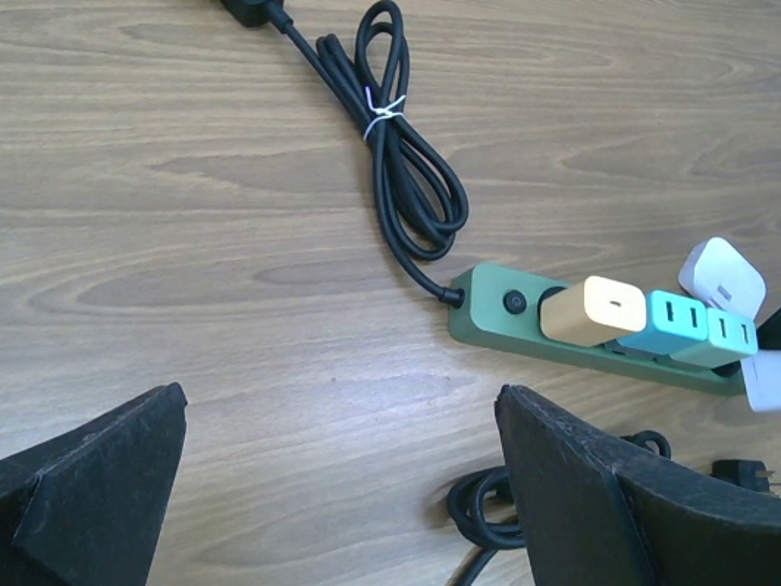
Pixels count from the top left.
If I put my fingers on the left side of the white charger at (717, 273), from the camera's view, are they between the white charger and the green power strip? Answer: yes
Suppose a tracker confused the two and placed the green power strip at the white charger's location. In the image, is its error toward the left or right? Answer: right
